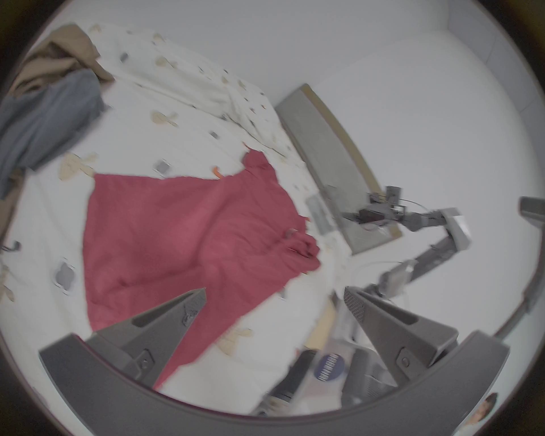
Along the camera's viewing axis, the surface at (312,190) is 38.4 in out.
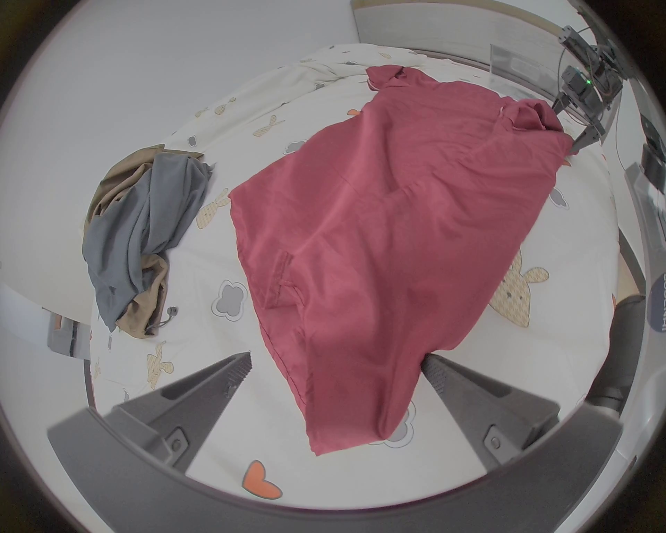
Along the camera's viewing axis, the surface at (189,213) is 10.2 in out.
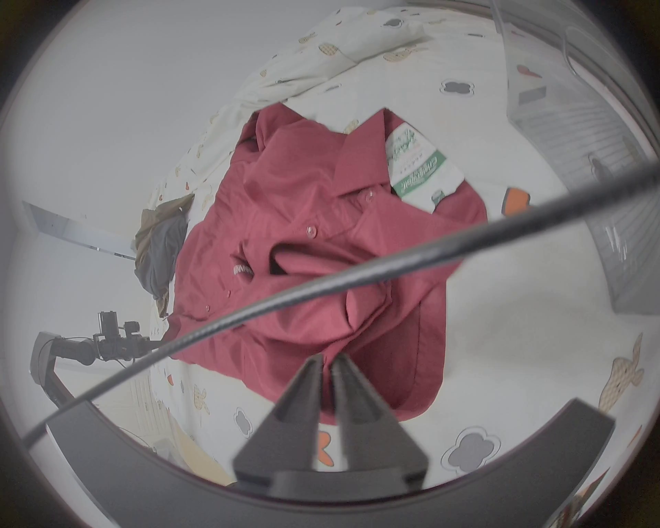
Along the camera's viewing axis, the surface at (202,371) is 11.1 in out.
